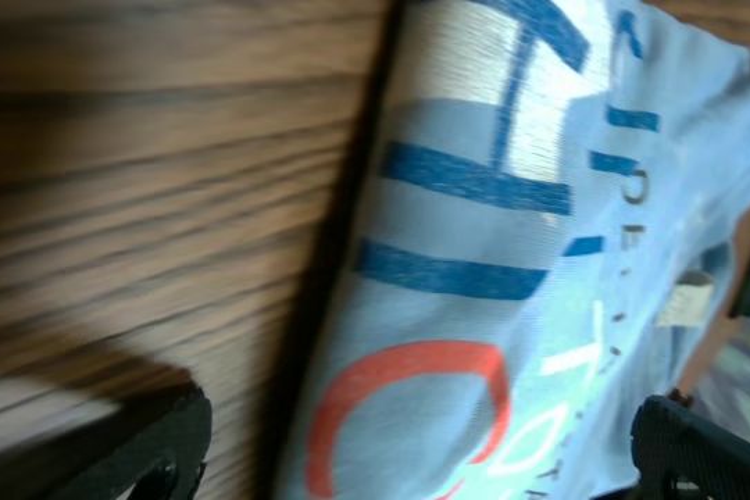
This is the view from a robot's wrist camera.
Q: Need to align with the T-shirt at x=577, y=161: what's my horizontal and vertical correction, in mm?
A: right: 41, then up: 42
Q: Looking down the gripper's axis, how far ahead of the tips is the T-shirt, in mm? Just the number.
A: 44
